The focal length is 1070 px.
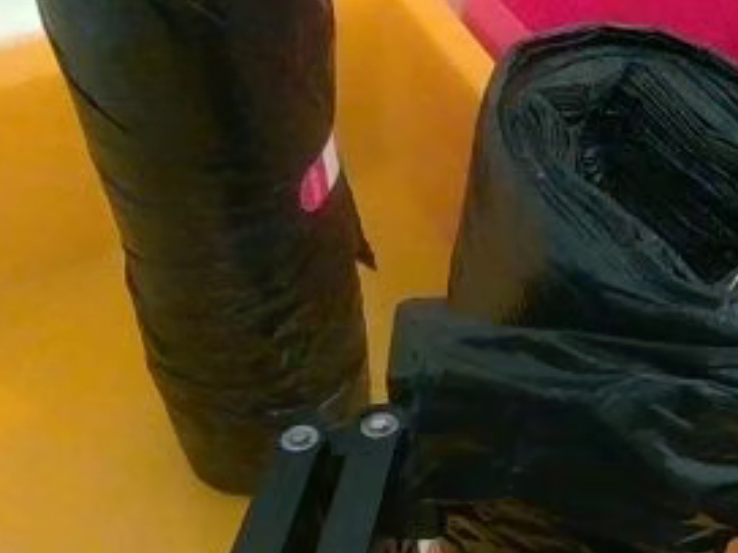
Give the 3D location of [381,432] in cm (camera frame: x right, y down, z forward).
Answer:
(0.2, 2.2, 15.2)

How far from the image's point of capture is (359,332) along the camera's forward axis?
0.259 meters

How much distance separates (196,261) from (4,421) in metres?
0.103

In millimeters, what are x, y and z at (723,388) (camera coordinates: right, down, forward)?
(38, 12, 112)

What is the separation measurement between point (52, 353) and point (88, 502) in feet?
0.155

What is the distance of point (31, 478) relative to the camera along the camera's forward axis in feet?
0.912

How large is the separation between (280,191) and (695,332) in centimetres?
11.1

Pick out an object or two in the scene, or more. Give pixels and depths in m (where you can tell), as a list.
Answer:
- garbage bag [671, 239]
- slimmer black roll [196, 101]: 0.188 m

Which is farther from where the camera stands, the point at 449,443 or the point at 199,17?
the point at 199,17

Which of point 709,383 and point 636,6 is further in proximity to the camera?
point 636,6

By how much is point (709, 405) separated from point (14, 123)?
0.715 feet

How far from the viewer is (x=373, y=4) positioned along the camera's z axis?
0.304 metres

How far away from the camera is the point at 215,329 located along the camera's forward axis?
226 mm

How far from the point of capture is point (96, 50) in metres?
0.183

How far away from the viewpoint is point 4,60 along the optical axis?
27.9 cm

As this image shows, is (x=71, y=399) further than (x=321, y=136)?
Yes

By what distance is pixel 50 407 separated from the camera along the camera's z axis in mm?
290

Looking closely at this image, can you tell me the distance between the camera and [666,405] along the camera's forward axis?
112 mm
